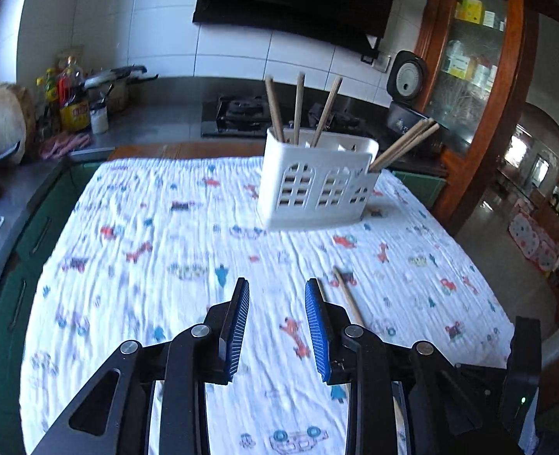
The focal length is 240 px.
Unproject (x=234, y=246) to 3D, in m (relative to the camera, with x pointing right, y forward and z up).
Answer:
(-0.063, 0.335, -0.026)

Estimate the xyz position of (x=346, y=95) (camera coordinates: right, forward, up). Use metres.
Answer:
(0.367, 1.119, 0.710)

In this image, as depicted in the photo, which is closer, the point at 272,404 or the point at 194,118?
the point at 272,404

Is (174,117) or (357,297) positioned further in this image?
(174,117)

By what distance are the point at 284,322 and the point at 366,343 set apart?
0.201 metres

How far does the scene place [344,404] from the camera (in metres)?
0.191

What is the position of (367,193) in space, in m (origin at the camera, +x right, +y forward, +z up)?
(0.152, 0.391, 0.058)

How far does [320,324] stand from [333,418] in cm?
18.4

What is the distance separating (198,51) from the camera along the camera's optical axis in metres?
0.810

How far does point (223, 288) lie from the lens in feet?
0.910

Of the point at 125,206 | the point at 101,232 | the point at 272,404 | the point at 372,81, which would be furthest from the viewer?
the point at 372,81

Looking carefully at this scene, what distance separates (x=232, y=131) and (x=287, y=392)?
695 mm

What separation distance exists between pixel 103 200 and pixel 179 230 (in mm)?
181

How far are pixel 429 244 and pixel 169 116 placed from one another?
0.906 m

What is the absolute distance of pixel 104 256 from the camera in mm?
267

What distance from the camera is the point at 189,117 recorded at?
76.2cm

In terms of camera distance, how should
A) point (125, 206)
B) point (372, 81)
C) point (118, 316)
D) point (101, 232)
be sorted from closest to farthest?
point (118, 316)
point (101, 232)
point (125, 206)
point (372, 81)

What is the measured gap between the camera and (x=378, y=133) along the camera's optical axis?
1.069 m

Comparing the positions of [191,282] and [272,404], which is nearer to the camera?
[272,404]

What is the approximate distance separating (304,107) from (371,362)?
1.224m

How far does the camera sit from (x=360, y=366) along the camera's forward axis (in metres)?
0.061

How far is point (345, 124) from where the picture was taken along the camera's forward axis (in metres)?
0.935

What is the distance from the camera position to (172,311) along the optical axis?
0.239m
